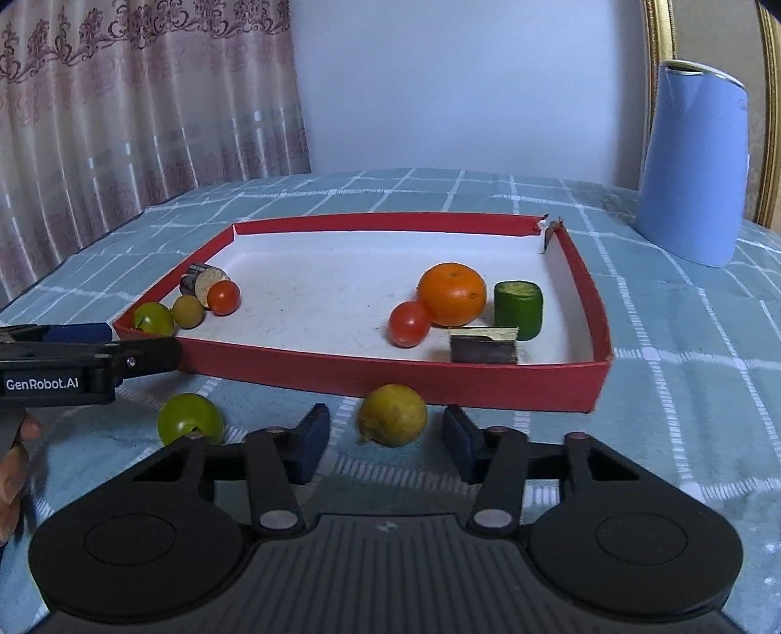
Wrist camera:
[request] Turn this photo 90° to the right: does the red tomato @ (410, 322) end up above or below the green fruit @ (188, 412)?
[reply] Below.
[request] Which horizontal direction in the image must a gripper holding the red tomato @ (410, 322) go to deliver it to the green fruit @ (188, 412), right or left?
[reply] Left.
